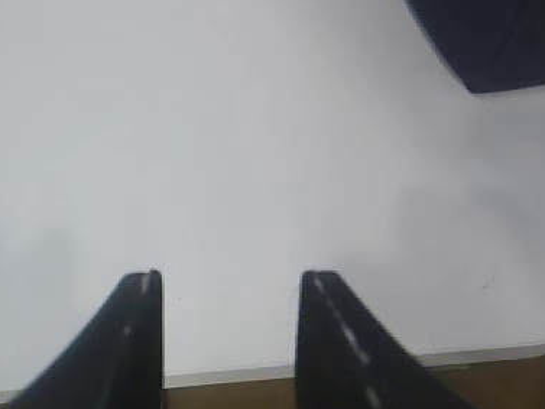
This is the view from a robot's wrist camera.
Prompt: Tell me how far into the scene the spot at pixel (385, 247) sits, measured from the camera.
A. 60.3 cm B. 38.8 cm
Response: B. 38.8 cm

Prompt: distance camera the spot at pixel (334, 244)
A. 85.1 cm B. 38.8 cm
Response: B. 38.8 cm

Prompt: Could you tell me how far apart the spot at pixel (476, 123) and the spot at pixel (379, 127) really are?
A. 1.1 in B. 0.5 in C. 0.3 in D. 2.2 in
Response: D. 2.2 in

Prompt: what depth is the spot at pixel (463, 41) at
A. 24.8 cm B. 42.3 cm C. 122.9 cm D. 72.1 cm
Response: B. 42.3 cm

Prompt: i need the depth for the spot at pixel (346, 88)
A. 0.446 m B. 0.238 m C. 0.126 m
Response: A. 0.446 m

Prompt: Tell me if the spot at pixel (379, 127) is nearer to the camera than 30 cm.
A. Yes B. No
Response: B. No

